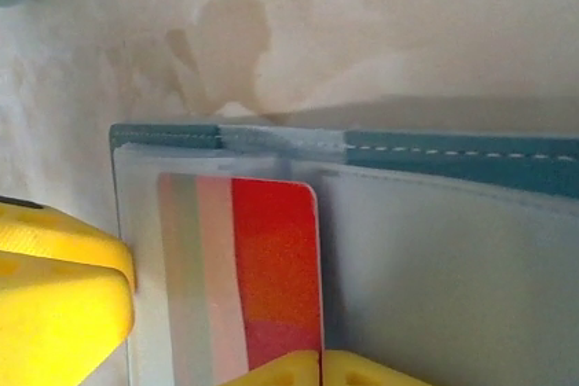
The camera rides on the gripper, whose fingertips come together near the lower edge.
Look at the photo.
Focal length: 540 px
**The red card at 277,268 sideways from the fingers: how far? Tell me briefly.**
0.8cm to the left, more or less.

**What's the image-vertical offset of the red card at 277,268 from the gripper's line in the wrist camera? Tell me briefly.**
1.3cm up.

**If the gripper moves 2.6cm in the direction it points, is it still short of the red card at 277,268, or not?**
No

